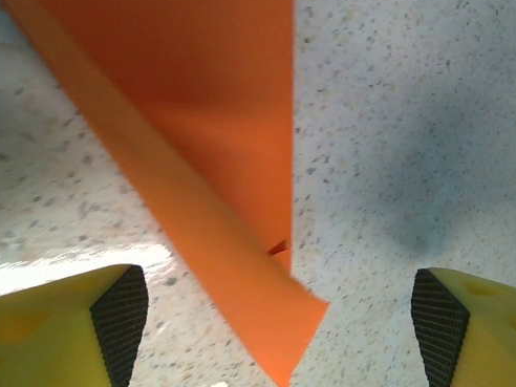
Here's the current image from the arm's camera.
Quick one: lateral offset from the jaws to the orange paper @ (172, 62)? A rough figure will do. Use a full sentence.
The lateral move that lines the hand up with the orange paper @ (172, 62) is 0.03 metres left.

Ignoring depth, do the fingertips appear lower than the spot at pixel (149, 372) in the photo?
No.

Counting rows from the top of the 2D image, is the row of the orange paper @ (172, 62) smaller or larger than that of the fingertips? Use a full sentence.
The row number is smaller for the orange paper @ (172, 62).

